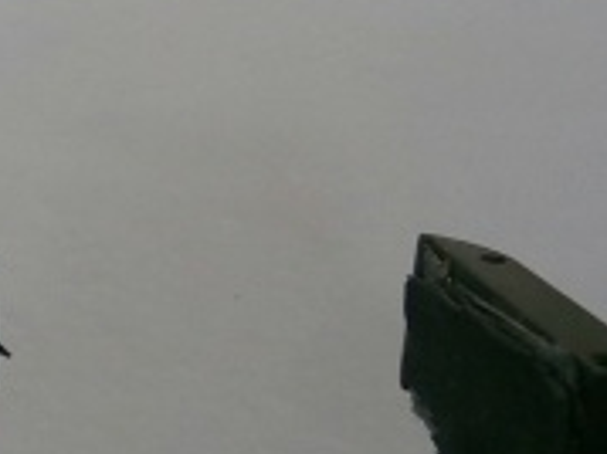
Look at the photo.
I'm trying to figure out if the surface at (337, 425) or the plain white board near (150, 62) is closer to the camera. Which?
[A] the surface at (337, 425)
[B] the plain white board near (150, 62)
[A] the surface at (337, 425)
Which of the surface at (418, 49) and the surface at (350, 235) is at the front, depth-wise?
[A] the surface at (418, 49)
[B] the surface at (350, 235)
[B] the surface at (350, 235)
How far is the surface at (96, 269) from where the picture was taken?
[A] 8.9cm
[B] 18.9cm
[B] 18.9cm
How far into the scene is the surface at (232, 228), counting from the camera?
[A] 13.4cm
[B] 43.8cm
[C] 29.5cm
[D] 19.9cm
[D] 19.9cm
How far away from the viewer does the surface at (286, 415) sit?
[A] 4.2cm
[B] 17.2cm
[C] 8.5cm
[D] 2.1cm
[B] 17.2cm
